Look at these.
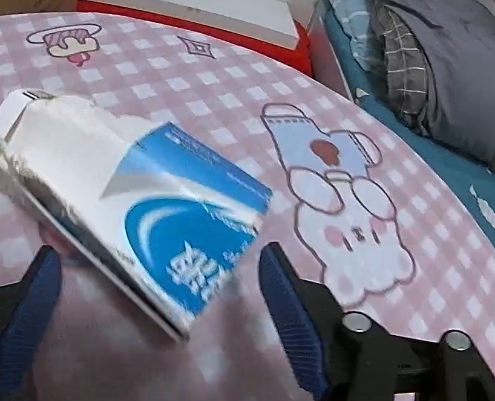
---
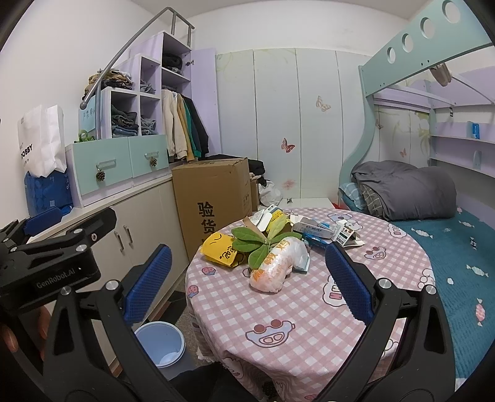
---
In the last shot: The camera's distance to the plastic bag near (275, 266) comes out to 300mm.
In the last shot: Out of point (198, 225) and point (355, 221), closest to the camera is point (355, 221).
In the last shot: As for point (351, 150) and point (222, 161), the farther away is point (351, 150).
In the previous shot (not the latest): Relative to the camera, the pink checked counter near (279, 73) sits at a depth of 263mm.
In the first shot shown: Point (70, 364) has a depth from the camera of 108mm.
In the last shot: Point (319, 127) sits 1561mm from the camera.
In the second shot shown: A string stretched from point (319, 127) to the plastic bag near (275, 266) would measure 1549mm.
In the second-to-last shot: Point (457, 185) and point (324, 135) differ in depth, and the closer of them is point (324, 135).
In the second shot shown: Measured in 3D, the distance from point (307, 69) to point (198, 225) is 1599mm.
